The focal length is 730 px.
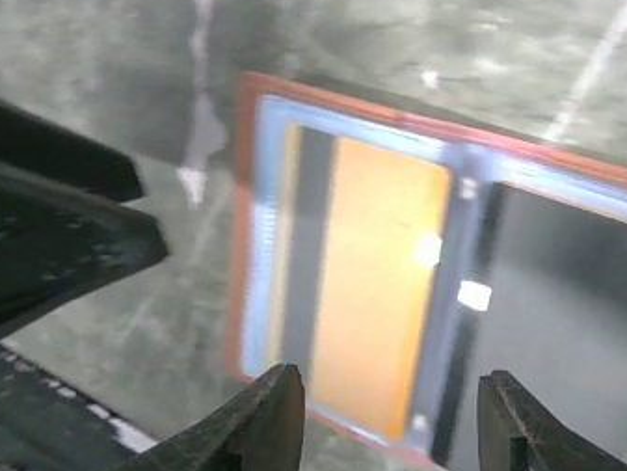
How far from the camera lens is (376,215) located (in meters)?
0.21

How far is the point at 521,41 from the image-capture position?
0.18 m

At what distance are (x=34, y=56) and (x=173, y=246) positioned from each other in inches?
3.69

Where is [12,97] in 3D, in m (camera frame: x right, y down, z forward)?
(-0.118, -0.054, 0.314)

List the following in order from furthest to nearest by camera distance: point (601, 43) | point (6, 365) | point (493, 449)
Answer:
1. point (6, 365)
2. point (601, 43)
3. point (493, 449)

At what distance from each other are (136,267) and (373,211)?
0.07 metres

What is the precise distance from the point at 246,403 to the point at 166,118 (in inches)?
6.18

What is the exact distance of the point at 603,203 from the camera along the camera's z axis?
172 millimetres

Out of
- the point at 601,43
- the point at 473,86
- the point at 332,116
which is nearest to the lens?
the point at 601,43

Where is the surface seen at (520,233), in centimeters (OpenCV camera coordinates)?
(5.4, -0.1, 18.6)

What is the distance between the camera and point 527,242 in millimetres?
185

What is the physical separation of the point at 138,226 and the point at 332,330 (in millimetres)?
67

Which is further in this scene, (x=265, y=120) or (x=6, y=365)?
(x=6, y=365)

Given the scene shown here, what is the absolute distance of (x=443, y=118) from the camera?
0.20m

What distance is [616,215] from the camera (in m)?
0.17

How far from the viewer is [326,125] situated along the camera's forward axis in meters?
0.22

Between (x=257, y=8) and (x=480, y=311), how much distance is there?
0.367ft

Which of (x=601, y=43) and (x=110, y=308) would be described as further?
(x=110, y=308)

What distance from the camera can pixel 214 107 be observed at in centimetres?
24.7

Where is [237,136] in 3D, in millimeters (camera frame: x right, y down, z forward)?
(-24, -31, 243)

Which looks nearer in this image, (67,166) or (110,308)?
(67,166)

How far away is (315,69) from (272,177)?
0.122ft

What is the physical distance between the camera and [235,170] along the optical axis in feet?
0.81
